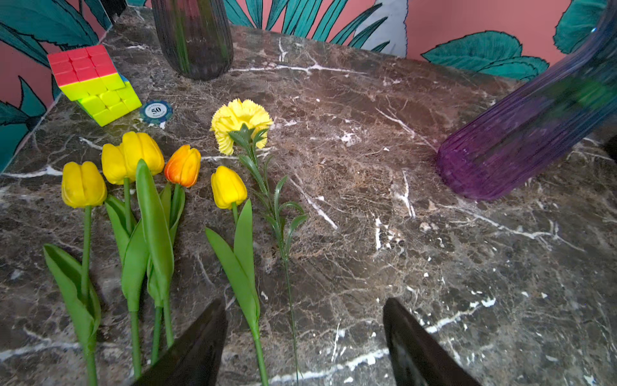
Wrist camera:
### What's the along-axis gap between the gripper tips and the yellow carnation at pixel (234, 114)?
Roughly 7.8 inches.

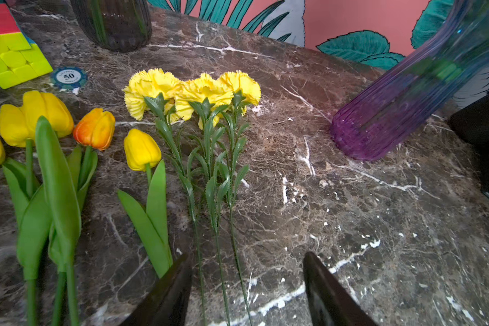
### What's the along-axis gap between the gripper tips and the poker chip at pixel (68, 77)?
Roughly 8.1 inches.

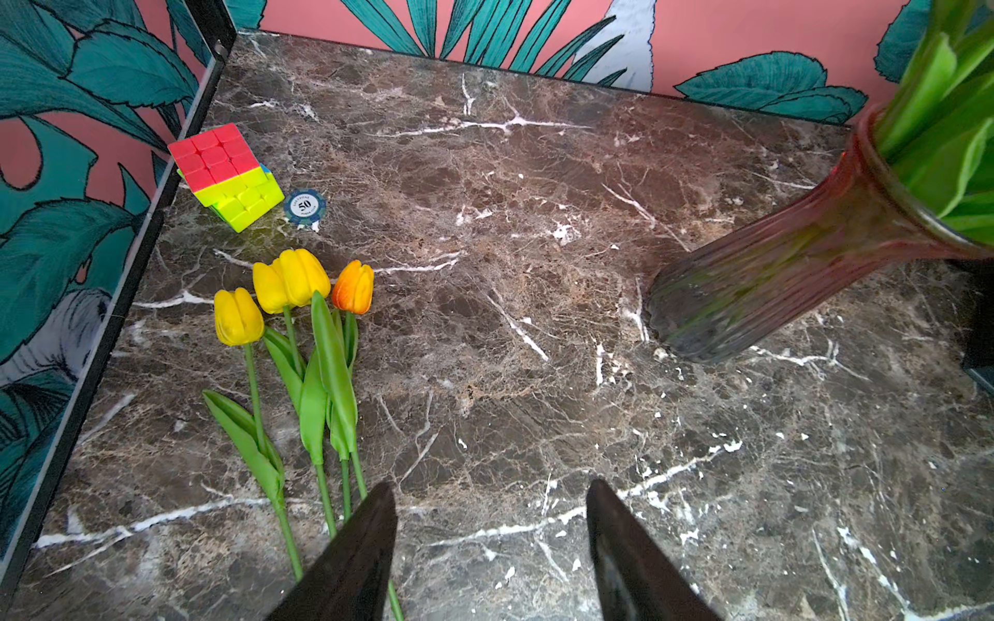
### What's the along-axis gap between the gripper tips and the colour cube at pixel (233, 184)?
Roughly 9.8 inches.

